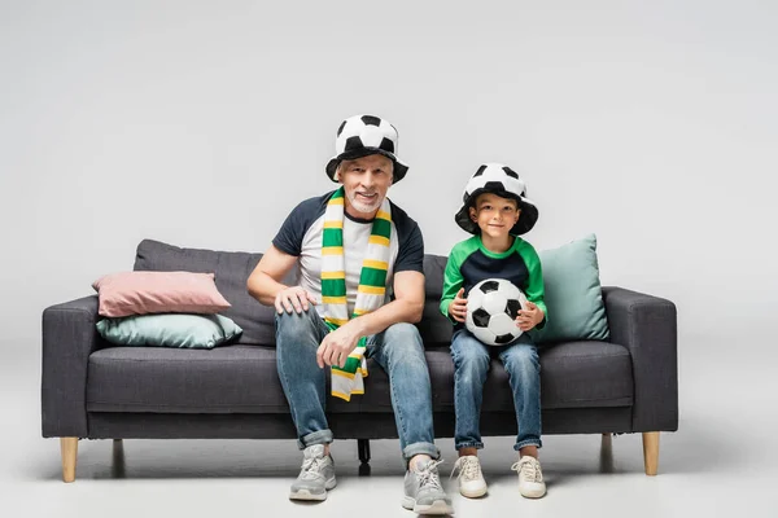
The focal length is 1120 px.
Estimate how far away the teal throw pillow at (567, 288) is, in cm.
410.2
